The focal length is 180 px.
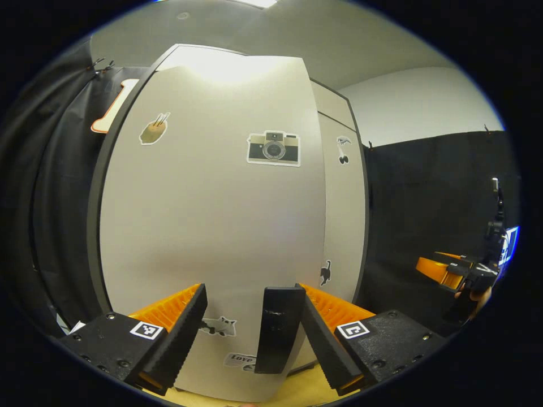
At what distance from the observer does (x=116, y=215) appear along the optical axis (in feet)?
0.432

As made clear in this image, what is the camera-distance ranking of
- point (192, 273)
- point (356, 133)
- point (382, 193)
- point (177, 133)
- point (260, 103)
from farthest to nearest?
point (382, 193) → point (356, 133) → point (260, 103) → point (177, 133) → point (192, 273)

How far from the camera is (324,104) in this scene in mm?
381

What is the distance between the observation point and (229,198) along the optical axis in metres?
0.157

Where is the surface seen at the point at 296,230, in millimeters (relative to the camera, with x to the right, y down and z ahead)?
(24, 28, 163)

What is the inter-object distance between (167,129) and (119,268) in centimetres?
17.6

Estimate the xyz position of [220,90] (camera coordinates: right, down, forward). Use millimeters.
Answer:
(-57, -161, 178)

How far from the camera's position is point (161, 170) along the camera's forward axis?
0.149m

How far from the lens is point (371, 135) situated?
5.029ft

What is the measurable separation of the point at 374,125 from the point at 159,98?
2.011m

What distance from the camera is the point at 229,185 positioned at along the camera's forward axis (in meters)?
0.159

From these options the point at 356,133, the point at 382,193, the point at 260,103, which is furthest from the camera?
the point at 382,193

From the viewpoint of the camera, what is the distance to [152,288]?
0.127 meters

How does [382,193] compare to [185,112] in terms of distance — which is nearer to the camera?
[185,112]

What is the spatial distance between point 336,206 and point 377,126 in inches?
69.99

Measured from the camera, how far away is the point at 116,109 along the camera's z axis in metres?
0.356

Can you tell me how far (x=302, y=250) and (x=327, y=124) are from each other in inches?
13.20

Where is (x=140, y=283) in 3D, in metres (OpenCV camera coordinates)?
(-0.124, 0.089, 0.125)

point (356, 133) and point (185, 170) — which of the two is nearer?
point (185, 170)

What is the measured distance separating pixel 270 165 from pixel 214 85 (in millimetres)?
149

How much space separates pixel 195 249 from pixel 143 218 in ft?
0.203

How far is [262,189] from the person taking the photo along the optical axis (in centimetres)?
16.4

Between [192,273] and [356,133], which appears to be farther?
[356,133]
